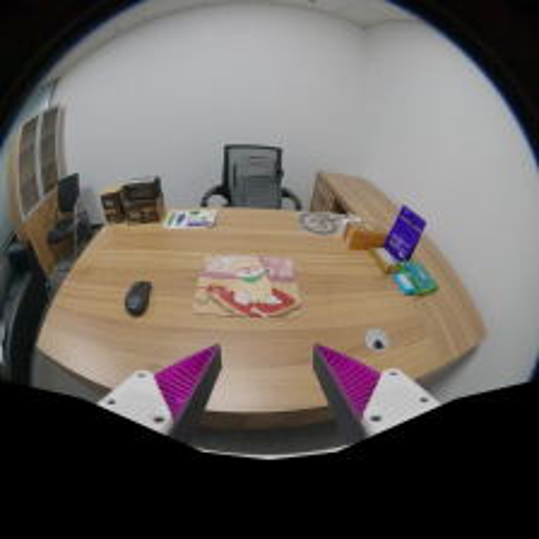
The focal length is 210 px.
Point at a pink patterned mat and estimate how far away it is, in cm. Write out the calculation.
Location: (249, 292)
Opposite edges: (198, 286), (297, 286)
Span in pixels = 297 - 198 = 99 px
True span: about 25.4 cm
Depth = focal length * true span / span in pixels = 210 * 25.4 / 99 = 53.9 cm
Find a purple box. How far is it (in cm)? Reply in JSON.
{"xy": [405, 229], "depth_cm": 64.7}
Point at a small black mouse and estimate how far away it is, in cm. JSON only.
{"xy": [138, 297], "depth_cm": 42.3}
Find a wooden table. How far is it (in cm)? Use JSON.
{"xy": [169, 338], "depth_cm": 39.5}
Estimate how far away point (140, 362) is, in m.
0.338
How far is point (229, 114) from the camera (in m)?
1.374
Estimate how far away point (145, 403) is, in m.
0.067
